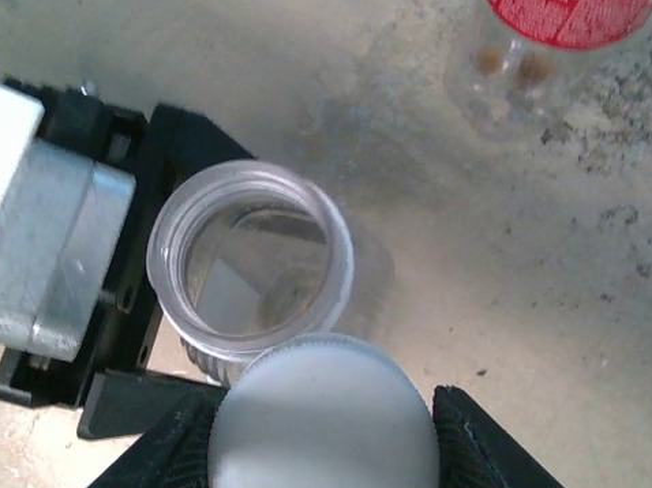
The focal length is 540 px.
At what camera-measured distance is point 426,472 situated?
89 mm

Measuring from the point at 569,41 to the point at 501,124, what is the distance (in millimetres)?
113

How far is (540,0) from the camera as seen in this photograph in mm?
186

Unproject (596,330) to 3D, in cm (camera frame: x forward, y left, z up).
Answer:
(28.6, -14.4, -4.6)

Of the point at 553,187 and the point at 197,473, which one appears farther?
the point at 553,187

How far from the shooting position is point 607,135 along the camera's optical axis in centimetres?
30.8

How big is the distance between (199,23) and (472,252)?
0.720ft

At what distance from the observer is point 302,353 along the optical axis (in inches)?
3.67

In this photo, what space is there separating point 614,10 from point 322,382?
0.551 ft

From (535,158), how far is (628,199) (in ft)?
0.181

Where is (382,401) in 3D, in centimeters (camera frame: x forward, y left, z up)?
(9.1, -1.0, -2.7)

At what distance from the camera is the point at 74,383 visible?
16.4cm

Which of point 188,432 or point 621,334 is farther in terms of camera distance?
point 621,334

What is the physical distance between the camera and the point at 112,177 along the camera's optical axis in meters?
0.113

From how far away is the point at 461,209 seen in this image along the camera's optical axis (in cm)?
30.3

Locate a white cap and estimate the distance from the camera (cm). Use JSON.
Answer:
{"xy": [323, 434], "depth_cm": 9.0}

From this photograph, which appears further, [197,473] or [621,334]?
[621,334]

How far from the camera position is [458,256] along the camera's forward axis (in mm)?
297
